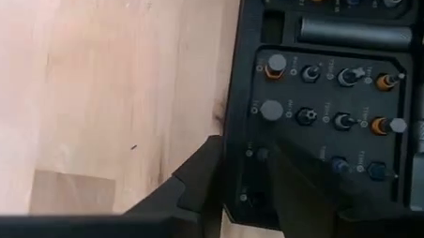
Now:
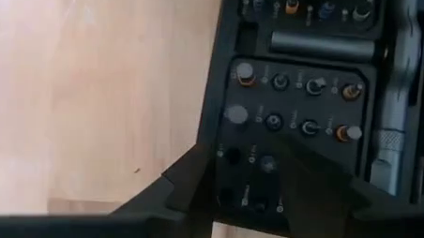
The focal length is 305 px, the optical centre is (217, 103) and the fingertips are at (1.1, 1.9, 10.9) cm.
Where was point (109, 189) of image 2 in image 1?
[103, 166]
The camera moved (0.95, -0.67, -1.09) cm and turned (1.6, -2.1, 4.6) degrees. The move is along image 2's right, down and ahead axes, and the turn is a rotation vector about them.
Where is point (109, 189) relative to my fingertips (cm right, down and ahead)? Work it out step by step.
Match in image 1: (103, 166)
Lens distortion: small
Corrected for the turn = (103, 166) rotated by (-1.6, 2.1, -4.6) degrees = (121, 183)
Parallax in x = 121 − 109 = 12 px
Pixels from centre = 121 − 217 = -96 px
Depth = (focal length × move right − pixels from centre × move ahead) / parallax = (305 × 0.95 − (-96) × (-1.09)) / 12 = (289.75 − 104.64) / 12 = 185.11 / 12 = 15.4 cm
Right of the camera = (x − centre x) × depth / focal length = (109 − 217) × 15.4 / 305 = -5.5 cm
Down from the camera = (y − centre y) × depth / focal length = (189 − 103) × 15.4 / 305 = 4.3 cm
Offset = (right, down, depth) − fingertips = (-5.5, 4.3, 15.4) − (1.1, 1.9, 10.9) = (-6.6, 2.4, 4.5) cm
Between the fingers? no
